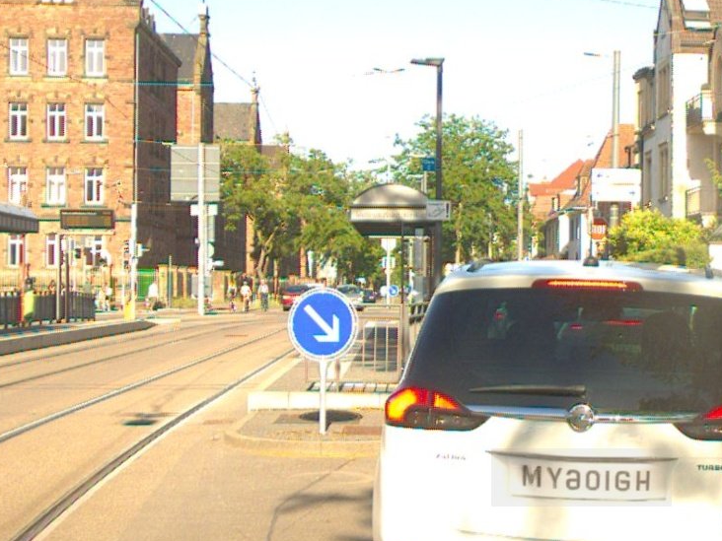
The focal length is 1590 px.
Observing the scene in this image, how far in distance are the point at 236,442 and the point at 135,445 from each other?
111 cm

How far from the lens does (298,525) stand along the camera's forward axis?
10.3 metres

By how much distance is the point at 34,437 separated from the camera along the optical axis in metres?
16.3

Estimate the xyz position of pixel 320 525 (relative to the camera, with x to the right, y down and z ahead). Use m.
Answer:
(-0.26, 1.57, 10.29)

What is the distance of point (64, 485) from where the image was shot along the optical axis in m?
12.6

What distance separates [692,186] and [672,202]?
1214 mm

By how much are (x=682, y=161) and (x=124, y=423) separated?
2013 inches

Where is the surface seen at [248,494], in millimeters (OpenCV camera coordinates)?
(-824, 1573, 11858)

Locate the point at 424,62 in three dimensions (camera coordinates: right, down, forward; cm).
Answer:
(103, -316, 2547)

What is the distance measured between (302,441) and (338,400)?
3243mm

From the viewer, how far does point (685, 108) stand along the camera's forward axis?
66149 millimetres

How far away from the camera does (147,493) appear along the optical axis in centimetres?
1192

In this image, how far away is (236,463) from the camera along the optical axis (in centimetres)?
1450

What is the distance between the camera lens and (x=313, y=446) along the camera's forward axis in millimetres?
14587

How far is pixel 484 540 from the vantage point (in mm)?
6218

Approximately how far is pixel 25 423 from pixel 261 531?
8.43 metres

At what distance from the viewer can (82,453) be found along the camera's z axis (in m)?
14.8

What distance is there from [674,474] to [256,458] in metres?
8.73
